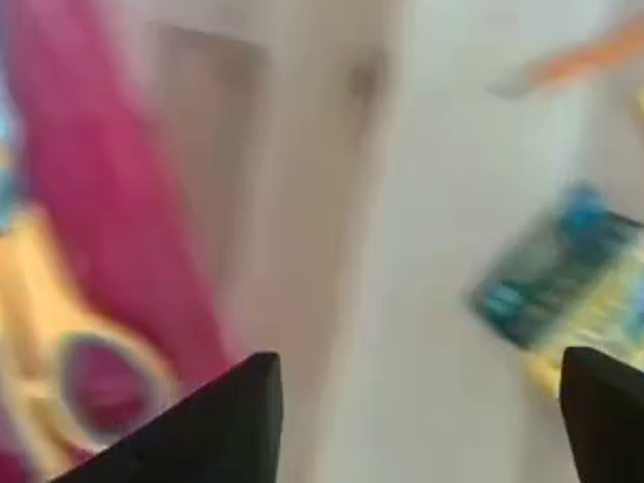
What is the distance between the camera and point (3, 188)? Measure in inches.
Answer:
It's about 8.4in away.
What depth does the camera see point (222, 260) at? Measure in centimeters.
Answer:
I'd estimate 24.5cm.
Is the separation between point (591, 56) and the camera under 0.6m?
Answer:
Yes.
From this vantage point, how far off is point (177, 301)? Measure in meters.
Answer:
The depth is 0.243m.
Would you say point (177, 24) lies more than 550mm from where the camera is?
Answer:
No.
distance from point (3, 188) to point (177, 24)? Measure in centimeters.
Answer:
7.5cm or so.
